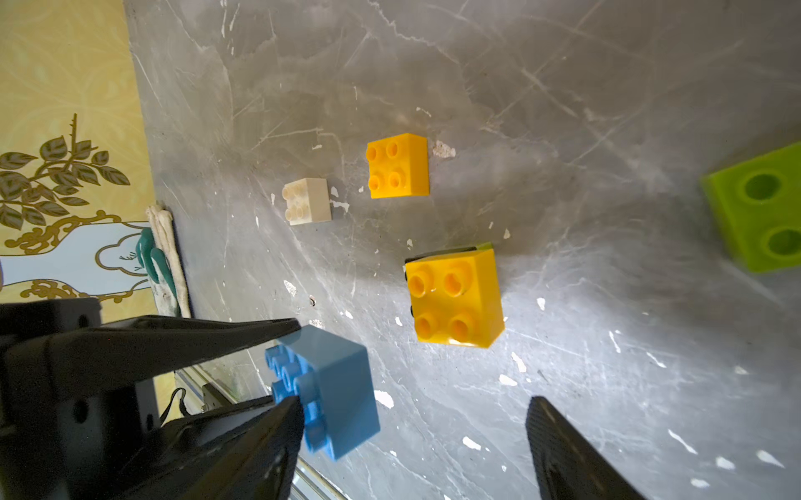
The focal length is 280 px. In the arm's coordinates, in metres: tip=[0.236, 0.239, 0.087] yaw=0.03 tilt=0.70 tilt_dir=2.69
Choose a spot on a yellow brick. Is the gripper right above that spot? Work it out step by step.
Yellow brick: at (398, 166)
Going straight down, the gripper lands at: (499, 328)
Offset right in the image ~ -0.056 m
Offset up in the image ~ 0.084 m
Image right, in the arm's axes = (cos(yaw), sin(yaw)) = (cos(0.03), sin(0.03)) = (1.000, 0.030)
Image up, in the arm's axes = (-sin(yaw), cos(yaw)) = (-0.030, 1.000)
Move = offset right * image right + offset up * image up = -0.056 * (1.000, 0.030) + 0.084 * (-0.030, 1.000) = (-0.059, 0.082) m
Target = tip + move = (0.236, 0.239) + (-0.059, 0.082) = (0.177, 0.321) m
Distance to move = sqrt((-0.059)**2 + 0.082**2) = 0.101 m
Lined up (within 0.02 m)? 0.101 >= 0.02, so no
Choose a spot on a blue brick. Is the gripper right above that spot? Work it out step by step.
Blue brick: at (333, 389)
Going straight down, the gripper lands at: (499, 328)
Offset right in the image ~ -0.022 m
Offset up in the image ~ 0.007 m, after correcting for the viewing angle (in raw pixels, the point is below the landing spot)
Image right, in the arm's axes = (cos(yaw), sin(yaw)) = (cos(0.03), sin(0.03)) = (1.000, 0.030)
Image up, in the arm's axes = (-sin(yaw), cos(yaw)) = (-0.030, 1.000)
Move = offset right * image right + offset up * image up = -0.022 * (1.000, 0.030) + 0.007 * (-0.030, 1.000) = (-0.022, 0.006) m
Target = tip + move = (0.236, 0.239) + (-0.022, 0.006) = (0.214, 0.245) m
Distance to move = sqrt((-0.022)**2 + 0.006**2) = 0.023 m
Lined up (within 0.02 m)? 0.023 >= 0.02, so no
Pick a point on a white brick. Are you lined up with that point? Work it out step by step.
White brick: at (306, 201)
Going straight down, the gripper lands at: (499, 328)
Offset right in the image ~ -0.147 m
Offset up in the image ~ 0.065 m
Image right, in the arm's axes = (cos(yaw), sin(yaw)) = (cos(0.03), sin(0.03)) = (1.000, 0.030)
Image up, in the arm's axes = (-sin(yaw), cos(yaw)) = (-0.030, 1.000)
Move = offset right * image right + offset up * image up = -0.147 * (1.000, 0.030) + 0.065 * (-0.030, 1.000) = (-0.149, 0.061) m
Target = tip + move = (0.236, 0.239) + (-0.149, 0.061) = (0.087, 0.300) m
Distance to move = sqrt((-0.149)**2 + 0.061**2) = 0.161 m
Lined up (within 0.02 m)? 0.161 >= 0.02, so no
